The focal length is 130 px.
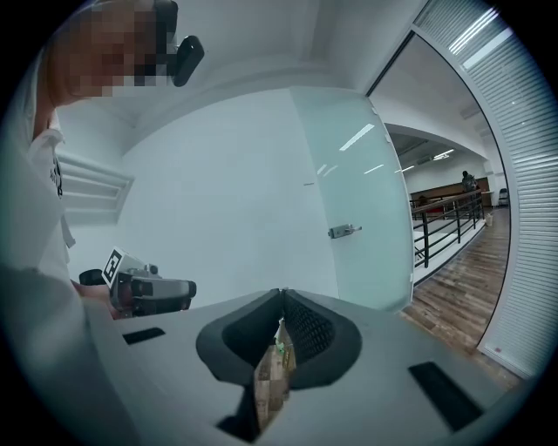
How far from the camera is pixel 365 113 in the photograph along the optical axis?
3.054 ft

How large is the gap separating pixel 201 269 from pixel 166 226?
0.487 meters

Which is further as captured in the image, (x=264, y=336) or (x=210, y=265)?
(x=210, y=265)

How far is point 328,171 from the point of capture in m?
0.907

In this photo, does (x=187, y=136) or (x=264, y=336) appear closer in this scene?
(x=264, y=336)

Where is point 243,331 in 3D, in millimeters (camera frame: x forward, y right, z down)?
(66, -23, 67)

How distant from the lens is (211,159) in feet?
3.075

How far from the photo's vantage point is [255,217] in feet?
3.025

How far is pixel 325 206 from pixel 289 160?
0.445 meters

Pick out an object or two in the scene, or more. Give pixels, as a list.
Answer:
- frosted glass door (353, 175)

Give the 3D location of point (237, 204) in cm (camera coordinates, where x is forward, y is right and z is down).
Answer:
(92.3, -31.9, -13.9)

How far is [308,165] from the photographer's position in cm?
94.9

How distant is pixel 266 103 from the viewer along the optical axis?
963 millimetres

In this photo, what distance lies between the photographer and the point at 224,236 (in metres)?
0.914

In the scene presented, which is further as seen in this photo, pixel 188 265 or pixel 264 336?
pixel 188 265

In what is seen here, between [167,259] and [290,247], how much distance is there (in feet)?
3.425

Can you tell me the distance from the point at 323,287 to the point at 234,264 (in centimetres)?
67.7

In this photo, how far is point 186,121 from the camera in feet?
3.124
